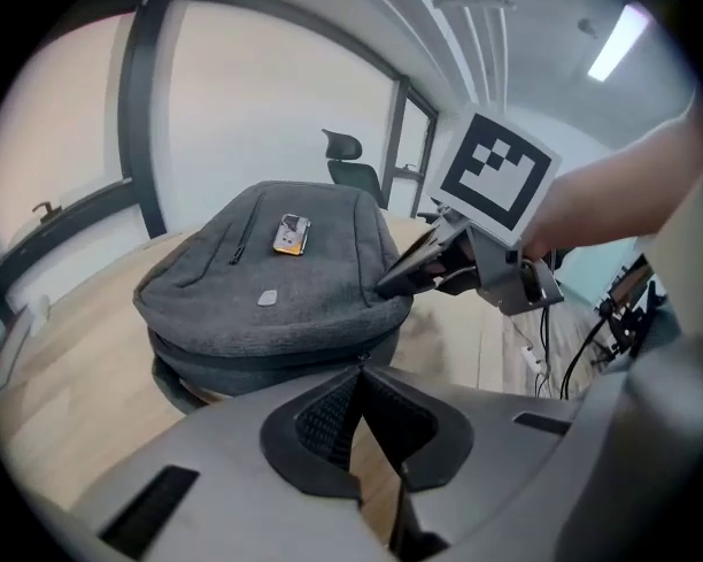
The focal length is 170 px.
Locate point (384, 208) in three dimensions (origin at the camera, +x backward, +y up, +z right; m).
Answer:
(-1.085, 0.479, 0.215)

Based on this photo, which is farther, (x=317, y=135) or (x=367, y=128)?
(x=367, y=128)

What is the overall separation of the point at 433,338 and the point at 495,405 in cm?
14.0

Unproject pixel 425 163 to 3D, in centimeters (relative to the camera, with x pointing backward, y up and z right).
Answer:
(-178.0, 143.0, 89.5)

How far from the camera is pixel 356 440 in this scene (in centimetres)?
9.7

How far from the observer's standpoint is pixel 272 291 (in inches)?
7.00

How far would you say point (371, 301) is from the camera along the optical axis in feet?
0.623

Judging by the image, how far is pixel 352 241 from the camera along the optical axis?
0.273 meters

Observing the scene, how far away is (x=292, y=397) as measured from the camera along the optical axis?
2.51 inches

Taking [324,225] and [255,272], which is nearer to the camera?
[255,272]

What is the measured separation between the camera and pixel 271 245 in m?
0.234

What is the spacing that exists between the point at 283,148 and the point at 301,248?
849 mm

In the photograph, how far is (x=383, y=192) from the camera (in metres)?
1.452

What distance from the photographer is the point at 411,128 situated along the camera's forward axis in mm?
1332

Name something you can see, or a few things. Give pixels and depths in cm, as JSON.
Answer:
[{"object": "bag", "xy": [273, 289], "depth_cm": 18.1}]

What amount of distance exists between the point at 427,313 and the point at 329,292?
12.6cm

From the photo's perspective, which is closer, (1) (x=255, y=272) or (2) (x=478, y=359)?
(2) (x=478, y=359)

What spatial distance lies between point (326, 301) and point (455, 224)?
133 mm
